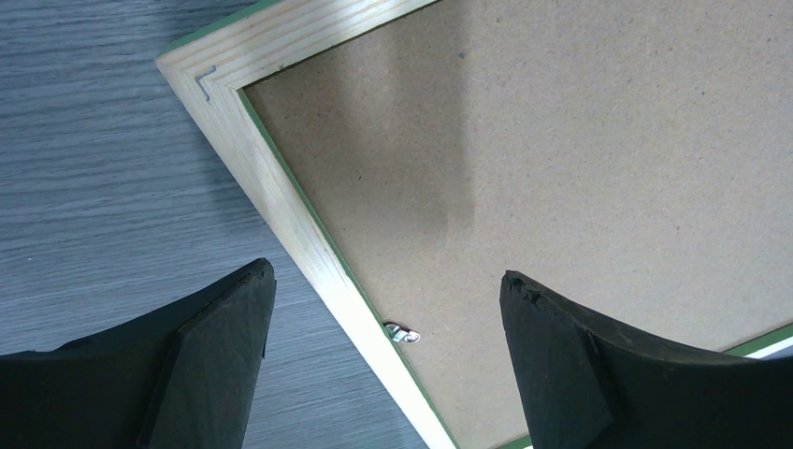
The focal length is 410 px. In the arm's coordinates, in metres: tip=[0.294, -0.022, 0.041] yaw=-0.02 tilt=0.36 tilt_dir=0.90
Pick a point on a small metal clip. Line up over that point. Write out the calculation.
Small metal clip: pixel (400, 334)
Spot straight below the gripper: (373, 232)
Error right in the image ~ 0.012 m
Error up in the image ~ -0.068 m
Image right, in the arm's axes = (cos(yaw), sin(yaw)) = (cos(-0.02), sin(-0.02)) = (1.000, -0.020)
Image up, in the arm's axes = (-sin(yaw), cos(yaw)) = (0.020, 1.000)
Move = error right * image right + error up * image up = 0.012 * (1.000, -0.020) + (-0.068) * (0.020, 1.000) = (0.011, -0.068) m
Goal = tip + move = (0.294, -0.022) + (0.011, -0.068) = (0.305, -0.090) m
Length of the move = sqrt(0.011**2 + (-0.068)**2) = 0.069 m
Lined up before the move (within 0.02 m)? 0.069 >= 0.02, so no
